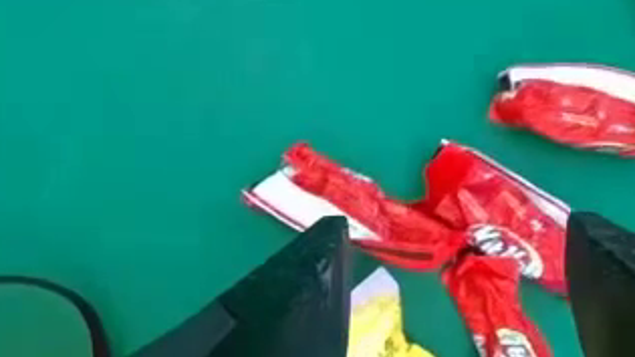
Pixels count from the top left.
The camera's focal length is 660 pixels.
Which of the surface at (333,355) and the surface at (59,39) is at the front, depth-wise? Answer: surface at (333,355)
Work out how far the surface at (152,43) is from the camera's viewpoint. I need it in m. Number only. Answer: 0.26
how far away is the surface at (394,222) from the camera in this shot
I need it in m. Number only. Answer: 0.25
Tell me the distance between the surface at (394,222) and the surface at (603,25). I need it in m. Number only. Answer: 0.13
